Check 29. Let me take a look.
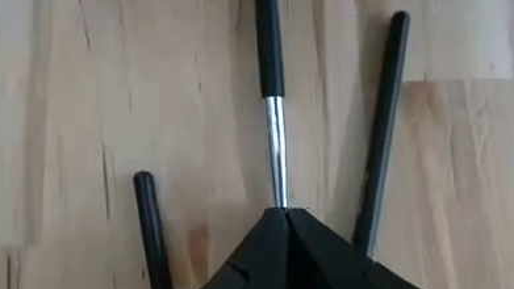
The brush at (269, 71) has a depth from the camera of 11.9 cm.
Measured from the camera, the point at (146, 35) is 12.2 cm away.
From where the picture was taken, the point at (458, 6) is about 12.6 cm away.
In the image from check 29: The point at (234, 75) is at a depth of 12.0 cm.
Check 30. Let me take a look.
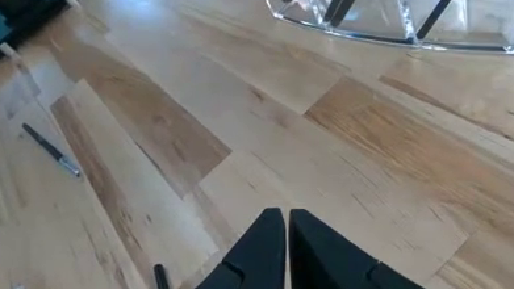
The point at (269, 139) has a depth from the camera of 26.0 cm.
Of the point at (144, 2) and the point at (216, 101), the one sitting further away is the point at (144, 2).
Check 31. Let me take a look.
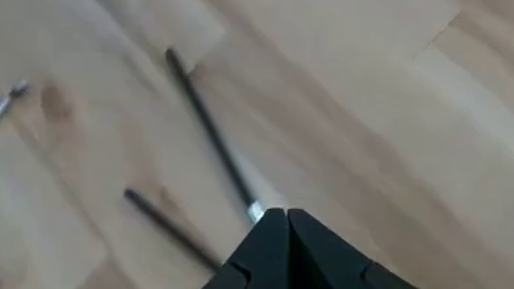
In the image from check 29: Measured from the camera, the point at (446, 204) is 11.5 cm away.
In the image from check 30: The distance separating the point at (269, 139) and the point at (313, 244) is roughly 17.8 cm.
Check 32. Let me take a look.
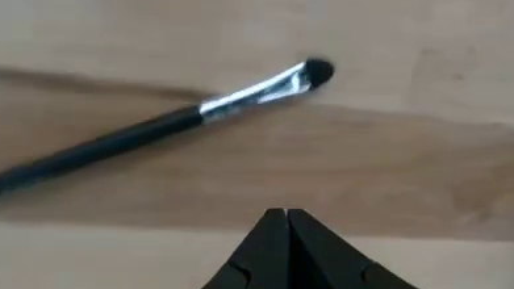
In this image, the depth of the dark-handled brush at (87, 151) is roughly 11.5 cm.
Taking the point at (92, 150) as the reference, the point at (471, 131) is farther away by 2.5 cm.
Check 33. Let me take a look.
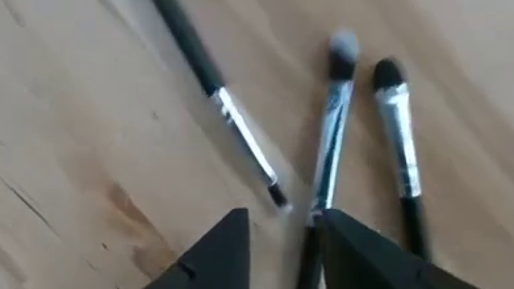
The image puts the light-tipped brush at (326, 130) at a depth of 12.1 cm.
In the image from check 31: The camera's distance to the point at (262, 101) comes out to 22.8 cm.
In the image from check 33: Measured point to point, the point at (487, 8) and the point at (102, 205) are 12.2 cm apart.
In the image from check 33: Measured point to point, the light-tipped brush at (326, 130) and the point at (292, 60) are 2.2 cm apart.
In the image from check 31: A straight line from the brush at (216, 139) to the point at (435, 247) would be 12.0 cm long.
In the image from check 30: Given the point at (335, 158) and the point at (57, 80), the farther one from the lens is the point at (57, 80).
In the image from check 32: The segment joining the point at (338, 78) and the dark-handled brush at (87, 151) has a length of 7.3 cm.
